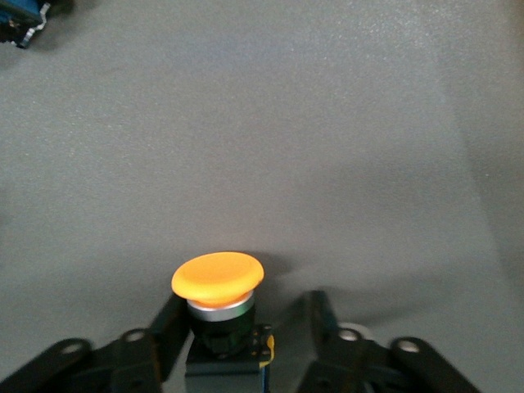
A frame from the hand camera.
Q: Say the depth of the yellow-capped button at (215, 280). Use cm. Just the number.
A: 12.6
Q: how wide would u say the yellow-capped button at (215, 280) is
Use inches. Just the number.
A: 1.4
